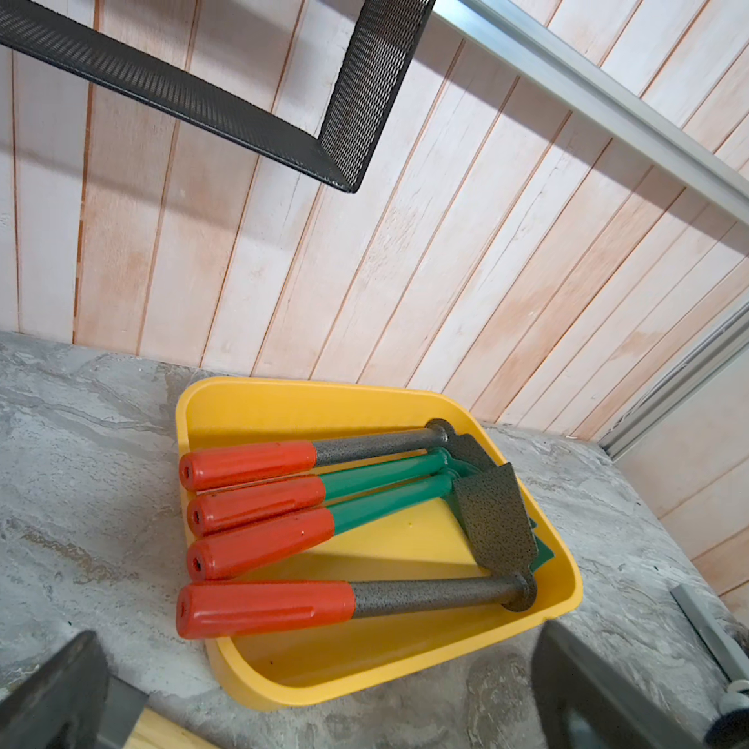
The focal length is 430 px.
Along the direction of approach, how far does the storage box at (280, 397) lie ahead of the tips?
About 30.4 cm, forward only.
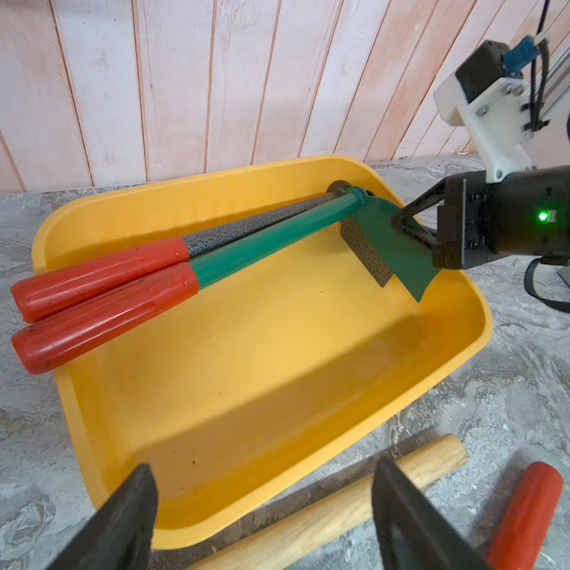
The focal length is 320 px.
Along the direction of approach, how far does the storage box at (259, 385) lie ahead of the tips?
About 15.4 cm, forward only.
